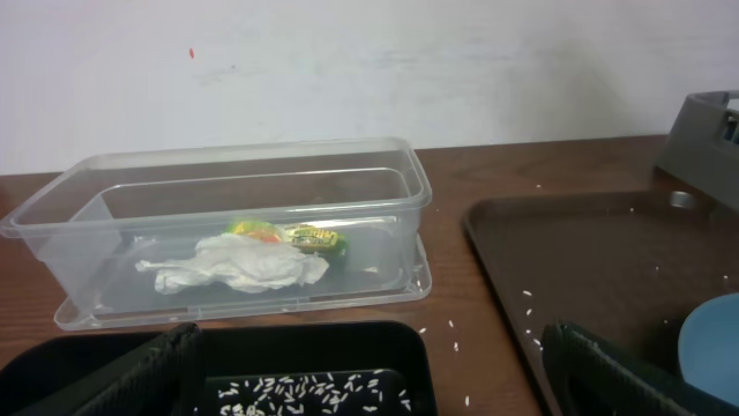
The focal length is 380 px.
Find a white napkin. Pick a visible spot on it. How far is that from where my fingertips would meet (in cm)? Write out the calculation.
Where the fingertips would meet: pixel (367, 341), depth ~ 9.5 cm
White napkin: pixel (258, 266), depth ~ 31.8 cm
Ahead = object depth - fingertip depth = 31.8 - 9.5 = 22.3 cm
Right of the fingertips ~ -9.5 cm
Down from the fingertips ~ 1.5 cm
Total distance = sqrt(ahead**2 + right**2 + down**2) = sqrt(22.3**2 + (-9.5)**2 + 1.5**2) = 24.3 cm
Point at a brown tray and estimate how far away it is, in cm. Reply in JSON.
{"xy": [619, 258], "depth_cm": 36.5}
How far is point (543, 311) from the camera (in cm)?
31.2
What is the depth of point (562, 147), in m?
0.602
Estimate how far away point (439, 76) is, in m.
0.554
